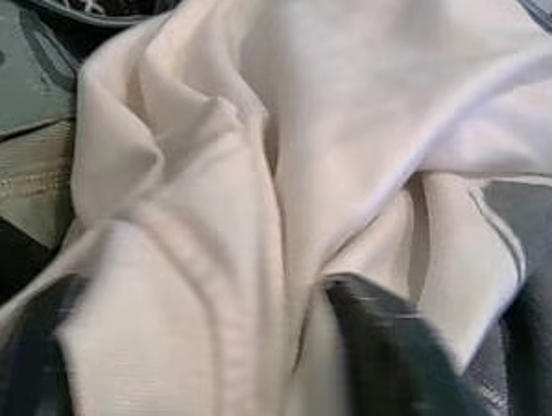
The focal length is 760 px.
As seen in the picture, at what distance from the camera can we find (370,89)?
0.449 ft

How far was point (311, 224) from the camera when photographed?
0.380 ft

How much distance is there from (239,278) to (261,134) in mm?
34

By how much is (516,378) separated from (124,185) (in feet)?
0.23

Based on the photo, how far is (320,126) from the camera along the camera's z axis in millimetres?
129

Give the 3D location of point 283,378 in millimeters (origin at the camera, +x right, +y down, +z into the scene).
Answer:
(1, 22, 100)

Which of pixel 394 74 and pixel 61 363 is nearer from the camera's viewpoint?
pixel 61 363

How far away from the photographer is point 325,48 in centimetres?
14.4

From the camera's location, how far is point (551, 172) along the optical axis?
14.9cm

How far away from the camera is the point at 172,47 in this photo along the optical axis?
148 mm

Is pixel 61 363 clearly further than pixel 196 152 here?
No

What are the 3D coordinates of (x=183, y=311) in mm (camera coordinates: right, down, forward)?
(-12, 13, 96)

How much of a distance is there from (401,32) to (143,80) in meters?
0.05

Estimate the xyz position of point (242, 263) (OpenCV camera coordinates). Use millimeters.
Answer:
(-5, 8, 104)

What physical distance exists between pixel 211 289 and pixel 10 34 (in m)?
0.09

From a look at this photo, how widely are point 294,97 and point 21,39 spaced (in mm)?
64

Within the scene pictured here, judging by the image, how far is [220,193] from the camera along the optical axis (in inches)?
4.34

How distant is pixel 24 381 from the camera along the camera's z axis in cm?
7.8

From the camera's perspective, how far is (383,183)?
12.3 cm

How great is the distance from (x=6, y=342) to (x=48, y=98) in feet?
0.25

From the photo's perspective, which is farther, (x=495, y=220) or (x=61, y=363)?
(x=495, y=220)
